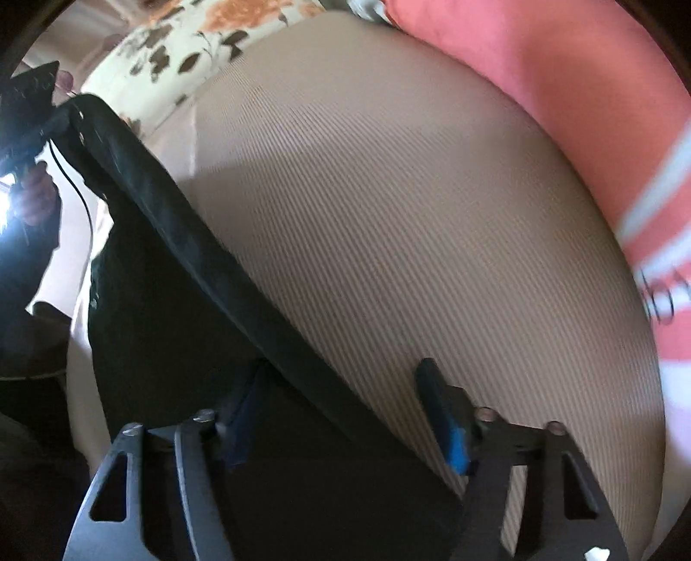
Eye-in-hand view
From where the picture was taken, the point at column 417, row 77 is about 6 in away.
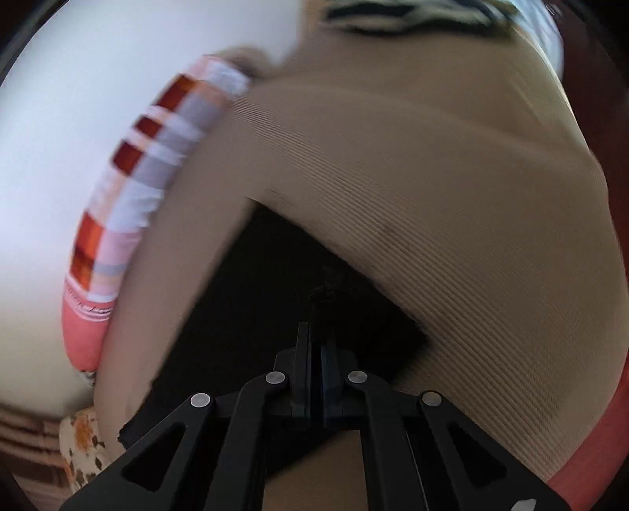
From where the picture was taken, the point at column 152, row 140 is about 13 in away.
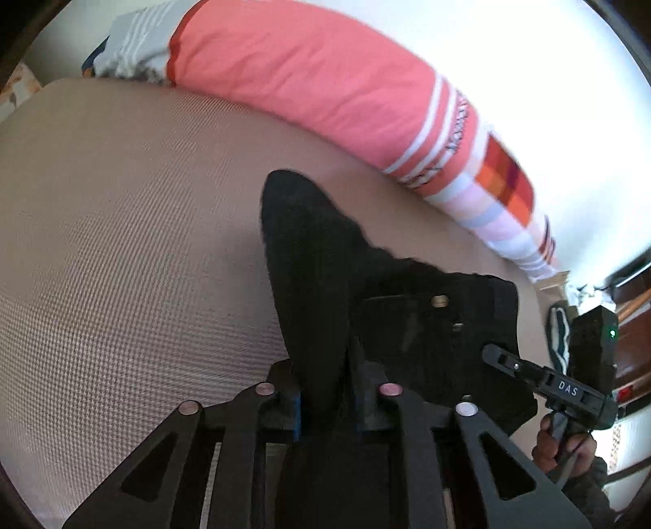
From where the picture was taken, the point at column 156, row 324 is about 5 in away.
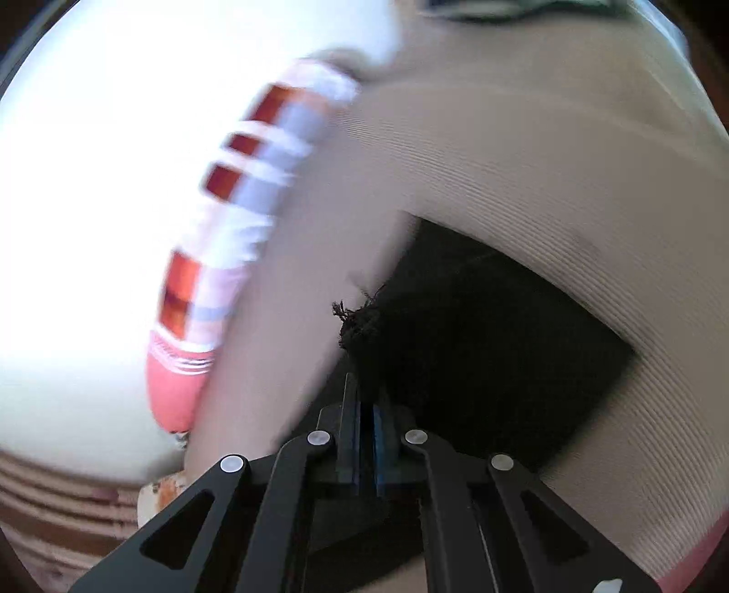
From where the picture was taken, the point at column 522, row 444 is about 4 in away.
